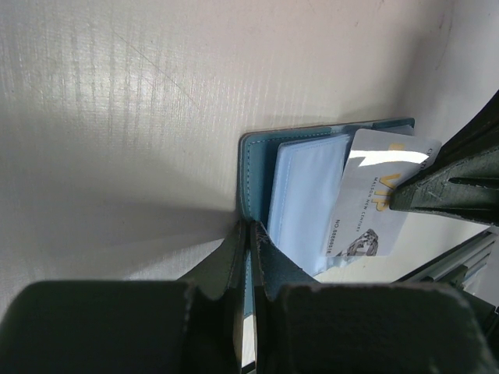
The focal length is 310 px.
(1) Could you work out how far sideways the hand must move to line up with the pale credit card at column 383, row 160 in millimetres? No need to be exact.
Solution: Just about 79 mm to the right.
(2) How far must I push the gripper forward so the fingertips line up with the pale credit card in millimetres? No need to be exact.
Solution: About 46 mm, forward only.
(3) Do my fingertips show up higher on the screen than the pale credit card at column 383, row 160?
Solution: No.
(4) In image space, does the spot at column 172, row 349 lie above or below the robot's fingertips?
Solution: The spot at column 172, row 349 appears below the robot's fingertips in the picture.
